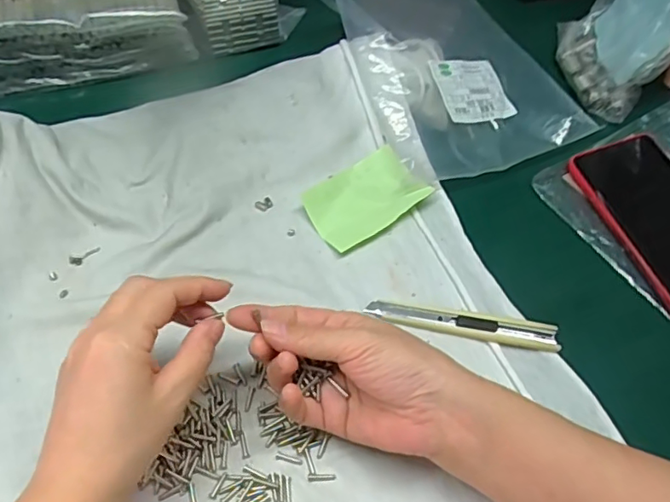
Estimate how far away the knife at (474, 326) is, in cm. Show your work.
Opposite edges: (364, 308), (557, 340)
True span parallel to the image plane ≈ 14.0 cm
Apparent span = √((557 − 364)² + (340 − 308)²) = 196 px
Focal length ≈ 550 px
Distance from the camera = focal length × true span ÷ apparent span = 550 × 14.0 ÷ 196 = 39.3 cm
